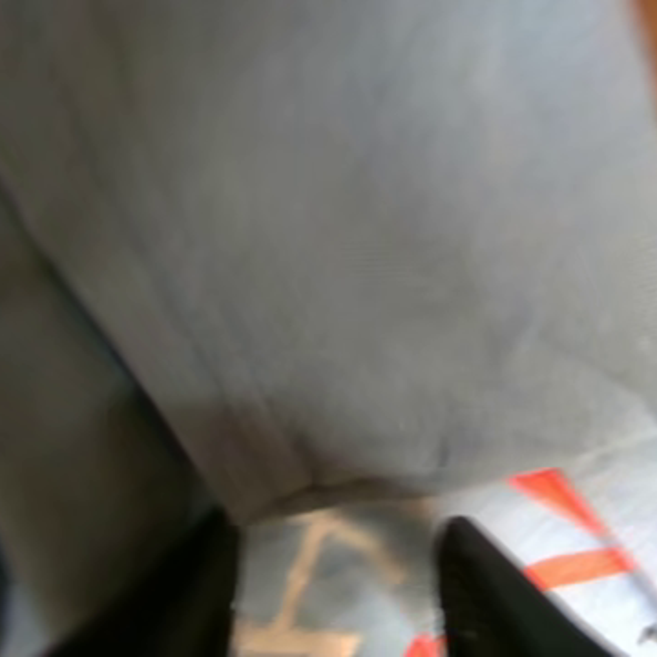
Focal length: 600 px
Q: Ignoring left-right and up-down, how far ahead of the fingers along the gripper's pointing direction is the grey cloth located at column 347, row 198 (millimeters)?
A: Projected onto the approach axis, the distance from the fingertips to the grey cloth located at column 347, row 198 comes to 18 mm.
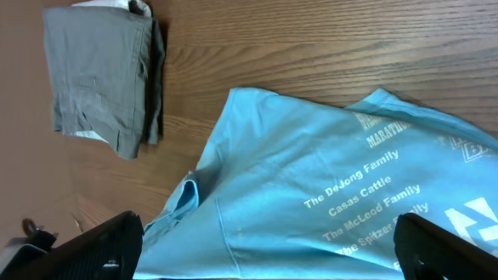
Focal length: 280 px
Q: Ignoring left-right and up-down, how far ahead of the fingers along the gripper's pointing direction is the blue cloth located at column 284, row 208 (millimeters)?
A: Projected onto the approach axis, the distance from the fingertips to the blue cloth located at column 284, row 208 comes to 210 mm.
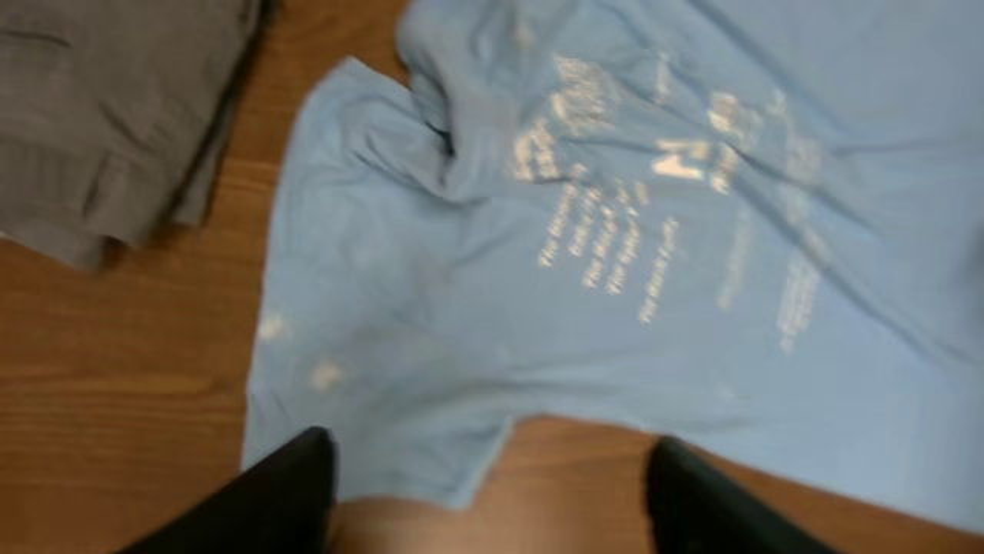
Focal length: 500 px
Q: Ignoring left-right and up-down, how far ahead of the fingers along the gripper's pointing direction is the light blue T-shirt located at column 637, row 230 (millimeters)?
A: Projected onto the approach axis, the distance from the fingertips to the light blue T-shirt located at column 637, row 230 comes to 303 mm.
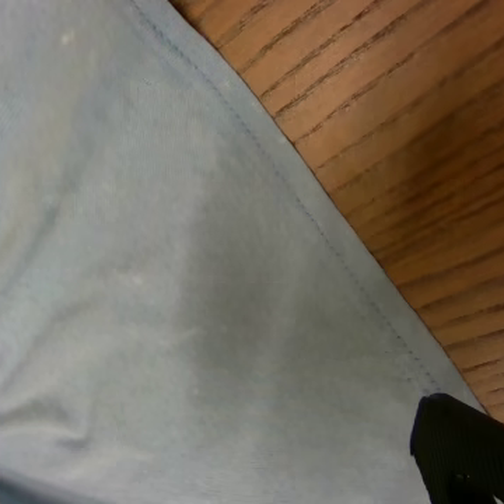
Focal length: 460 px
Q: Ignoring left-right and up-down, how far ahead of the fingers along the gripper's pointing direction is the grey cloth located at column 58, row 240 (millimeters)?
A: Projected onto the approach axis, the distance from the fingertips to the grey cloth located at column 58, row 240 comes to 109 mm.
